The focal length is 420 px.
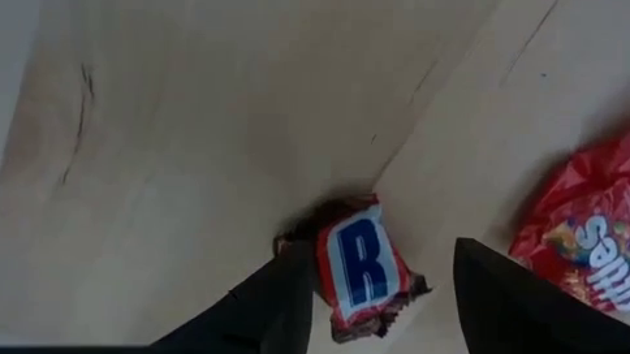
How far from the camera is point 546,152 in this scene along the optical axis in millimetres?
128

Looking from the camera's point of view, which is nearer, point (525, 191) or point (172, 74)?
point (172, 74)

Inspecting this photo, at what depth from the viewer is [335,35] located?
104 millimetres

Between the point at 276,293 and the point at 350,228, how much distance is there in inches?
1.96

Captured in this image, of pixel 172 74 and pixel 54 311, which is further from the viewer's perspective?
pixel 54 311

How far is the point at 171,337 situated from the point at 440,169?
0.299 feet

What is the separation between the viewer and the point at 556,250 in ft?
0.438

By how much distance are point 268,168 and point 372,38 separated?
45 millimetres

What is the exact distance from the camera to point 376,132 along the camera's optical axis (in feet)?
0.387

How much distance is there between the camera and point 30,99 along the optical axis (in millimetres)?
104

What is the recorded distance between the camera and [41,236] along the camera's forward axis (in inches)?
4.81

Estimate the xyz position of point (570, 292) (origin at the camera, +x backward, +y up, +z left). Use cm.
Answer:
(-14.0, -3.9, -8.8)

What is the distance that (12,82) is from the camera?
101 millimetres

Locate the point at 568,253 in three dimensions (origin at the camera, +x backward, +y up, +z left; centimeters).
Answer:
(-13.2, -2.5, -8.2)

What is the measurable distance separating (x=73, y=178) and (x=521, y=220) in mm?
137

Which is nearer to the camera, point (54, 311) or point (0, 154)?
point (0, 154)

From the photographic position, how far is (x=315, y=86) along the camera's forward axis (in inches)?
4.33

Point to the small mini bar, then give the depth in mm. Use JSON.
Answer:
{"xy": [361, 271], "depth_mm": 119}
